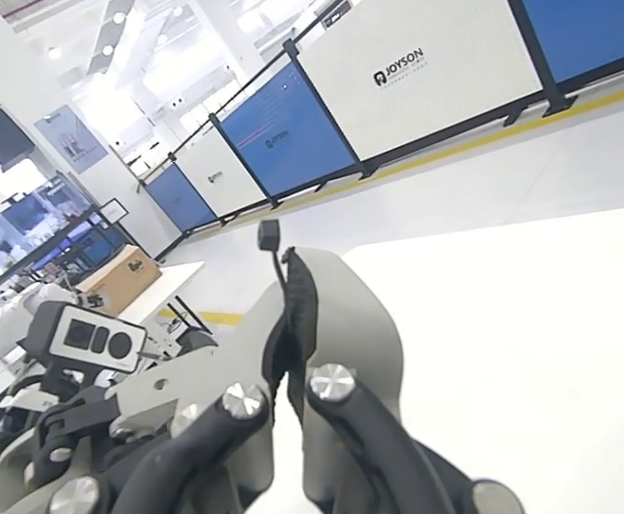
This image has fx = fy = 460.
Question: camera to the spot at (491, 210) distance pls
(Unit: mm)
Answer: 1889 millimetres

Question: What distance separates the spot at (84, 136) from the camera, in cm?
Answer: 483.7 centimetres

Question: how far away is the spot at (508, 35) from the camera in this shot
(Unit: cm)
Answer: 223.4 centimetres

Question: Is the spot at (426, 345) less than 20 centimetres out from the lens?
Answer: nope

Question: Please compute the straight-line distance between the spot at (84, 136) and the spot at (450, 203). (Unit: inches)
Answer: 170.4 inches

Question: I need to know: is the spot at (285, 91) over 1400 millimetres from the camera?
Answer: yep

